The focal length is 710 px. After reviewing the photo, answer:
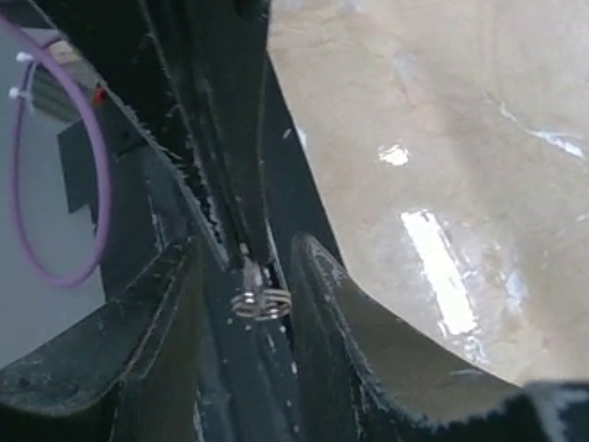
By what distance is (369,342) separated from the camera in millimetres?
89

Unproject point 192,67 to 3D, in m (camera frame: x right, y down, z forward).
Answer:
(-0.021, -0.031, 0.139)

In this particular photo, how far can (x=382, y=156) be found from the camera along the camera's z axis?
371 millimetres

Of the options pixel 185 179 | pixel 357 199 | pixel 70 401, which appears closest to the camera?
pixel 70 401

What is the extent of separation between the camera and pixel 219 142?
0.501ft

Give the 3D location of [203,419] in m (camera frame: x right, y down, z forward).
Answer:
(-0.048, 0.103, 0.376)

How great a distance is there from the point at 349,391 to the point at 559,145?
28.3 centimetres

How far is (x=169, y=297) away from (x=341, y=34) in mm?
326

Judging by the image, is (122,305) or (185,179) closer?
(122,305)

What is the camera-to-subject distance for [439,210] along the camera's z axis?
0.348 m

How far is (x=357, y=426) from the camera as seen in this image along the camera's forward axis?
6.7 cm

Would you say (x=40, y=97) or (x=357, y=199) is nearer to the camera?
(x=357, y=199)

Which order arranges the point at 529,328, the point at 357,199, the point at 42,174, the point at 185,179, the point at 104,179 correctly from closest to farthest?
1. the point at 185,179
2. the point at 529,328
3. the point at 357,199
4. the point at 104,179
5. the point at 42,174

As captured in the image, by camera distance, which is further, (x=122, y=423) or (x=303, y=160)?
(x=303, y=160)

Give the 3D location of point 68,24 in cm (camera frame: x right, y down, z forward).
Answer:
(-4.1, -3.5, 12.2)

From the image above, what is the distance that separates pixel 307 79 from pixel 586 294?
0.623ft

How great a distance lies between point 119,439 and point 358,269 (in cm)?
30.0

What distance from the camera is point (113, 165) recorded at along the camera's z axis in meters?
0.452

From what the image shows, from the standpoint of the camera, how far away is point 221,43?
0.135 meters

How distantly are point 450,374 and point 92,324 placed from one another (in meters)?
0.046

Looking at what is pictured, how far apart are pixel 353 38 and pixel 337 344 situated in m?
0.333

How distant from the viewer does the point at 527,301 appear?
0.319 meters

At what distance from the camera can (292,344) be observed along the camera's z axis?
0.368 metres
